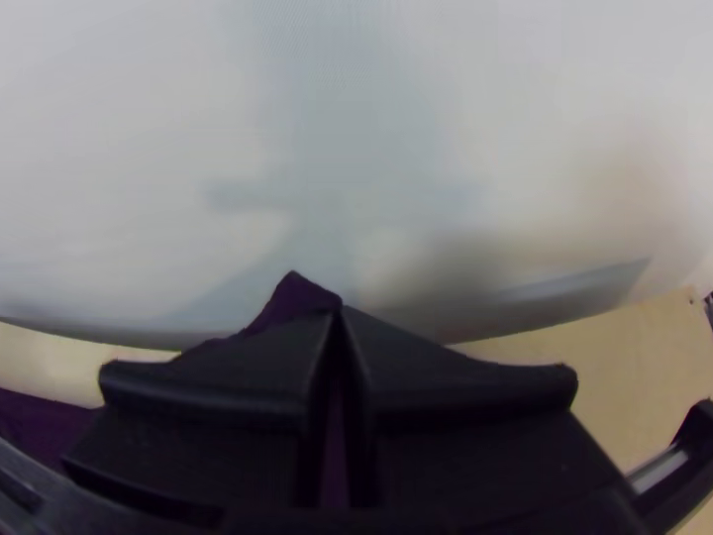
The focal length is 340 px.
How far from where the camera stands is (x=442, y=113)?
0.156 m

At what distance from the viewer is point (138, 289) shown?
0.858 ft

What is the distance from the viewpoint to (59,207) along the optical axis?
17.3 centimetres

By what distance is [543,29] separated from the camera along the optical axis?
11.5cm

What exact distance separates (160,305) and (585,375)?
38.3 centimetres

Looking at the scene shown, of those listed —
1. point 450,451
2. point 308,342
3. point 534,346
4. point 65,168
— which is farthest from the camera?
point 534,346

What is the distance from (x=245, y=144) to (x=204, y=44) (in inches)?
2.28

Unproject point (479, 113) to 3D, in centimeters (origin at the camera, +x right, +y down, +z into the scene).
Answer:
(6.6, -7.9, 15.7)

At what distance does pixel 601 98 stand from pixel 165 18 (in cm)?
23.7

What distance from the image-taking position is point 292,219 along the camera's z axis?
209 mm

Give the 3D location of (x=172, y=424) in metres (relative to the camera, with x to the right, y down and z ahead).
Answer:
(-0.024, 0.022, 0.038)

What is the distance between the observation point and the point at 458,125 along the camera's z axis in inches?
6.41

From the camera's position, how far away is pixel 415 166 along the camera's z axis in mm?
184

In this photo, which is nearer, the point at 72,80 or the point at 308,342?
the point at 308,342

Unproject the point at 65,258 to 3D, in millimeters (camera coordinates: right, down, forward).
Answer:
(-254, 1, 218)

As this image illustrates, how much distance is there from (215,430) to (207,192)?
173 mm

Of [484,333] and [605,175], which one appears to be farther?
[484,333]

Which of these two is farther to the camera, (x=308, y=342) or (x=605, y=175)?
(x=605, y=175)

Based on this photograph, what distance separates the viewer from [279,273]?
25.4cm

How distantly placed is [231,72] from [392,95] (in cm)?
7.7

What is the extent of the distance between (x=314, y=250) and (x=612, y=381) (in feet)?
0.907

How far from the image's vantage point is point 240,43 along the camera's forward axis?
0.115 meters

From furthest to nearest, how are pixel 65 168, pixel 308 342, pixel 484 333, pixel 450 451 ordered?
1. pixel 484 333
2. pixel 65 168
3. pixel 308 342
4. pixel 450 451
